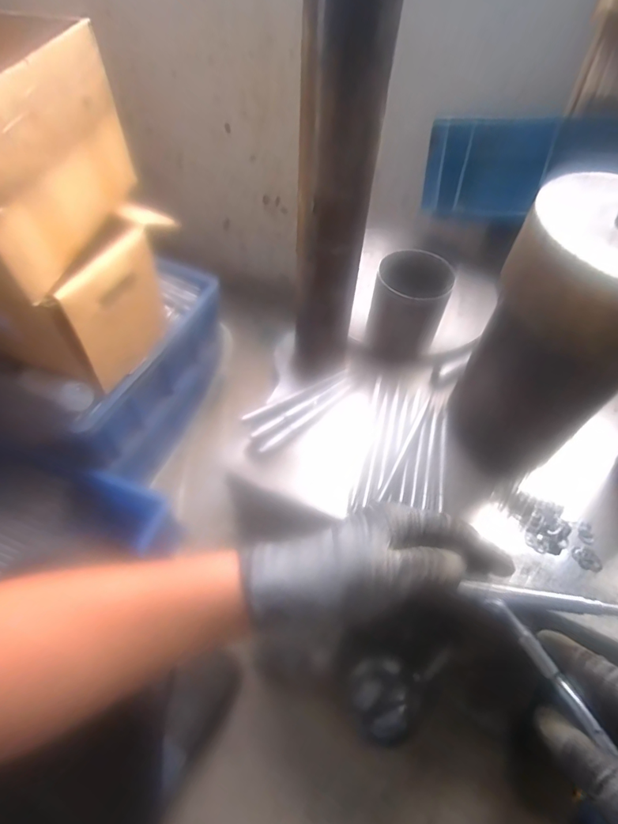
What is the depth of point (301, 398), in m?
0.510
